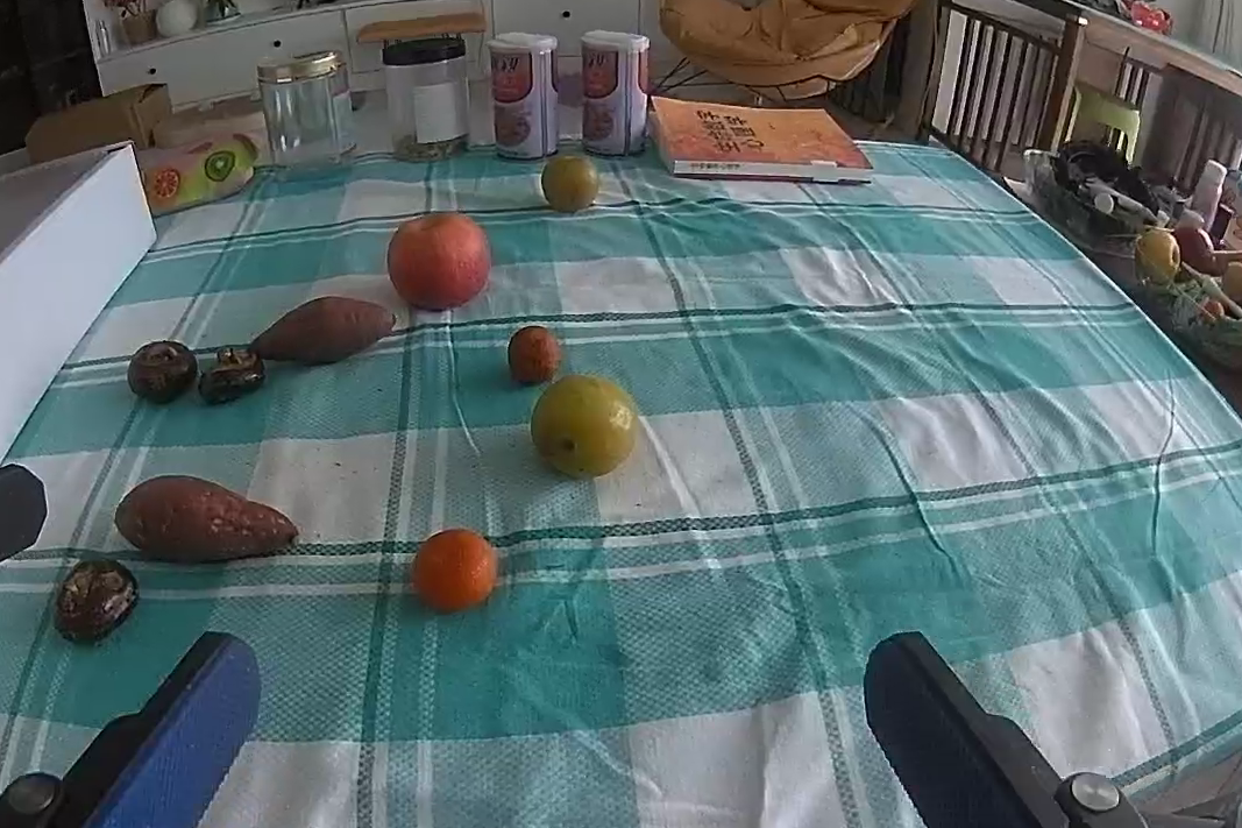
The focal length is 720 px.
(1) Imagine arms parked at each side of the frame. Which arm, left or right, would need to stretch more to reach the dark brown round fruit at <97, 594>?
Solution: right
(2) If the dark brown round fruit at <97, 594> swapped spots with whatever lies at the centre of the frame, would the dark brown round fruit at <97, 594> head right or left?
Solution: right
(3) If the camera may only move in a straight line, which of the orange book or the dark brown round fruit at <97, 594> is the longer trip to bump?
Solution: the orange book
